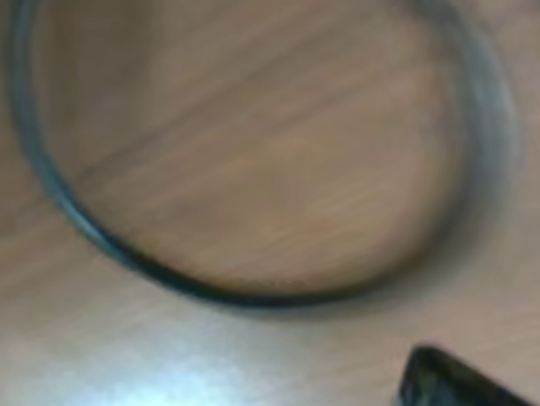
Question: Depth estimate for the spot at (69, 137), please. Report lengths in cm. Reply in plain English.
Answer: Relative to the camera, the spot at (69, 137) sits at a depth of 20.6 centimeters.

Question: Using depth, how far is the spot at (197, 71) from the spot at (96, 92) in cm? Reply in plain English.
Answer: Between the spot at (197, 71) and the spot at (96, 92), the distance is 3.0 centimeters.

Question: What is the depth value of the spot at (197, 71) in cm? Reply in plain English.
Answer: The spot at (197, 71) has a depth from the camera of 18.5 centimeters.

